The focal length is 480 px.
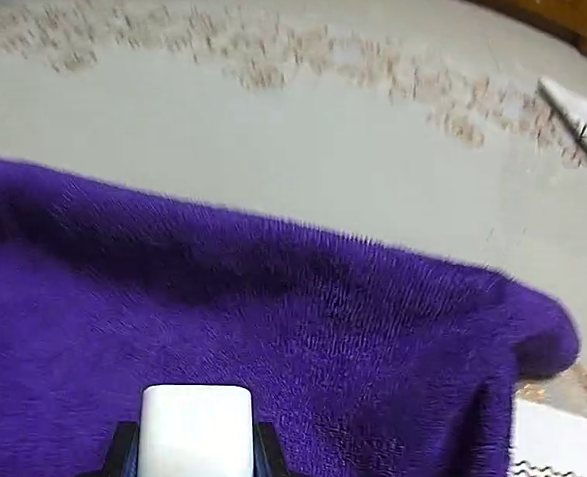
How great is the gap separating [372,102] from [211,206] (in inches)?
5.84

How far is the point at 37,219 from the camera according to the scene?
0.448ft

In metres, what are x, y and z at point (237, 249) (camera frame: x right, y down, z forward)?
(-0.016, 0.003, 0.133)

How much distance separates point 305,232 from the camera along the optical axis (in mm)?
132

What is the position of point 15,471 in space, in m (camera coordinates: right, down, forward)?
(-0.076, 0.064, 0.104)

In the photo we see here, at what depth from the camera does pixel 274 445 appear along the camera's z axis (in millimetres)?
99

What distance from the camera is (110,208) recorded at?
5.23 inches

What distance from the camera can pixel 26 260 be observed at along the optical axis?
143 mm

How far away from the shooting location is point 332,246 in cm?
13.1

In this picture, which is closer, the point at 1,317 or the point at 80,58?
the point at 1,317

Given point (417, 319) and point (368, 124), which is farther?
point (368, 124)

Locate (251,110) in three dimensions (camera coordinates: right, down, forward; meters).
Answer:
(-0.019, -0.063, 0.230)

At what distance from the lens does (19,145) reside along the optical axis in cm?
19.9

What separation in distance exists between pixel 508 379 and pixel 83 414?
118 millimetres

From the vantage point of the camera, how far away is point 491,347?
115 millimetres

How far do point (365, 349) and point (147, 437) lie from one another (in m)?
0.066

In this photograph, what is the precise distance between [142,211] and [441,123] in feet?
0.587

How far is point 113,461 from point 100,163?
0.146 m

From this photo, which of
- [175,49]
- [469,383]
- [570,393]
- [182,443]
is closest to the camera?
[182,443]

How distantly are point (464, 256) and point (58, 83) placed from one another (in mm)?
223

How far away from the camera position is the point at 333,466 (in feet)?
0.395

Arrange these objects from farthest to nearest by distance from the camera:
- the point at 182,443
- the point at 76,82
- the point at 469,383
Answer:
1. the point at 76,82
2. the point at 469,383
3. the point at 182,443
